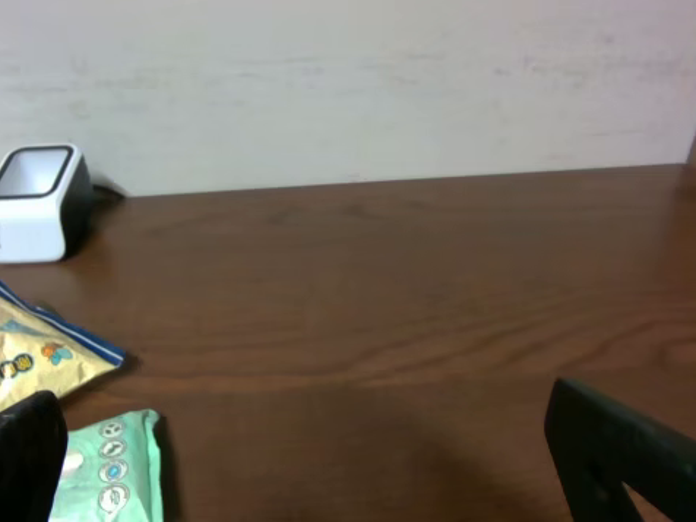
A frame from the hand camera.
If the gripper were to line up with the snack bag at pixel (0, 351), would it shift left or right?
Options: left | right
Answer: left
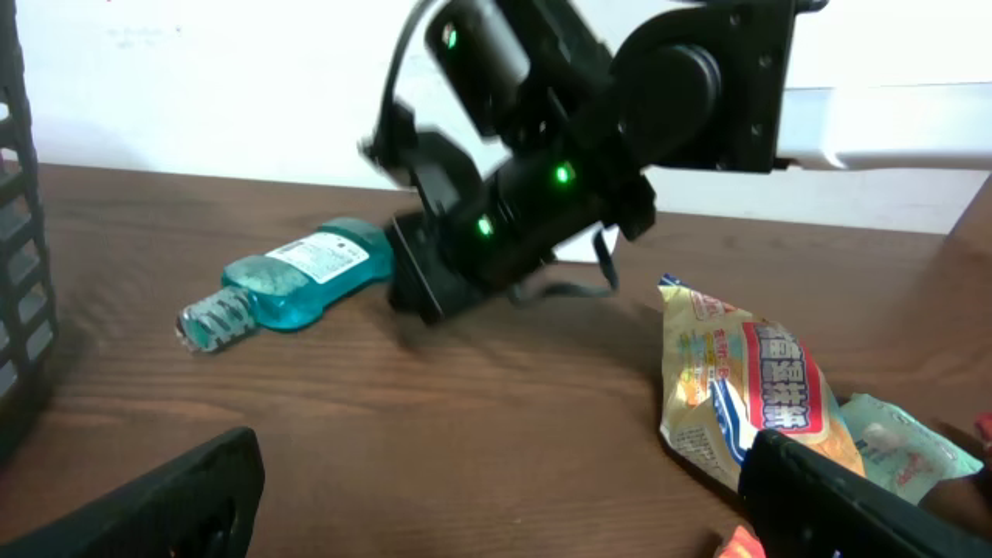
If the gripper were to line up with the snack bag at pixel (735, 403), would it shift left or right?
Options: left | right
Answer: right
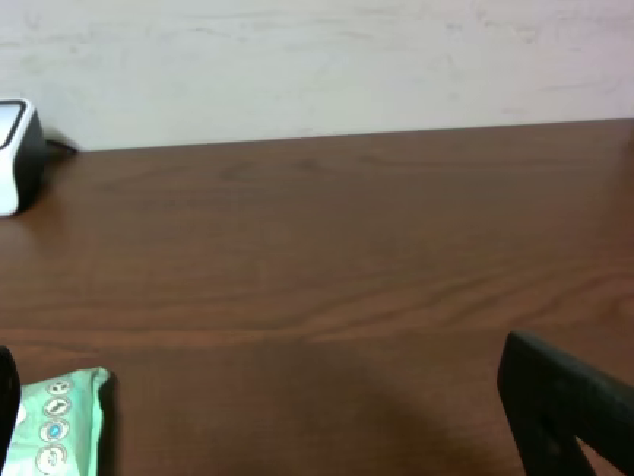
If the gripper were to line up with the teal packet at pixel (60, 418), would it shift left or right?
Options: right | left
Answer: left
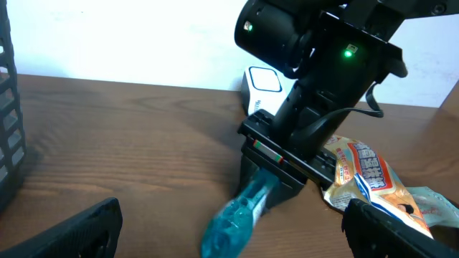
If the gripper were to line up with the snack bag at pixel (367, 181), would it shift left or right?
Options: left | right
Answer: right
